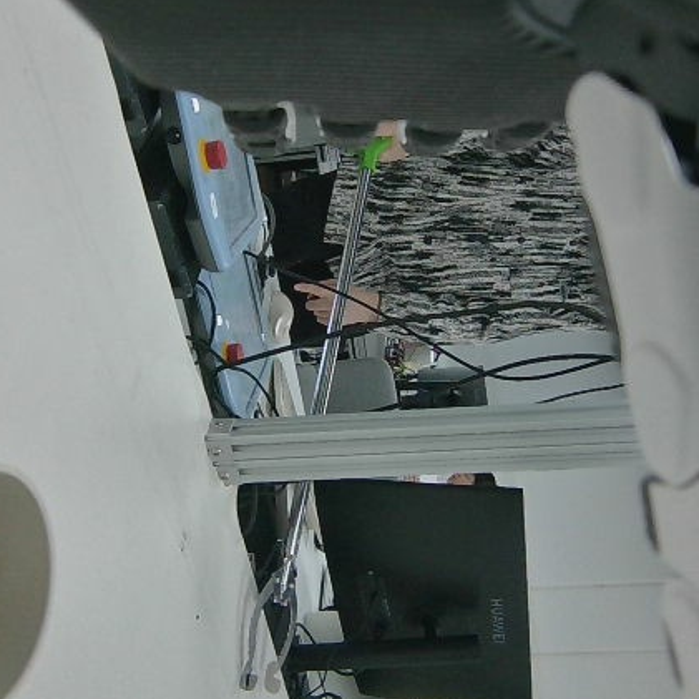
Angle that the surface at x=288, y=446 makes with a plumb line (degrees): 6
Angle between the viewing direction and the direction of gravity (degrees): 80
